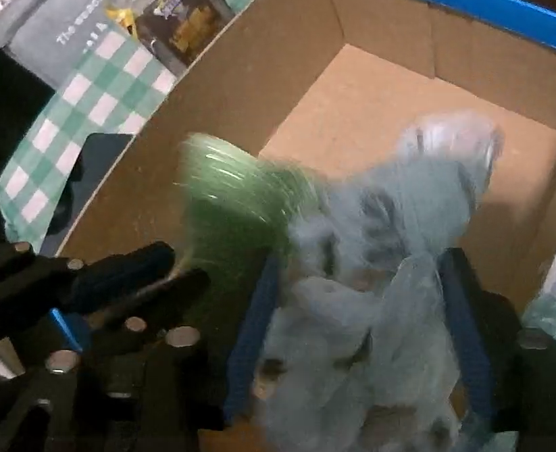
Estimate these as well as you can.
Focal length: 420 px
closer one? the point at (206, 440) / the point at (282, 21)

point at (206, 440)

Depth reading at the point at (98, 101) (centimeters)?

44.3

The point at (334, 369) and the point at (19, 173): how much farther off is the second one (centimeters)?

33.9

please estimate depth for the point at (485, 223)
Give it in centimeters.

25.7

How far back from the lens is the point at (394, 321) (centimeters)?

10.7

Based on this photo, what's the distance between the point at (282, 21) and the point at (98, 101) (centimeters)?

27.2

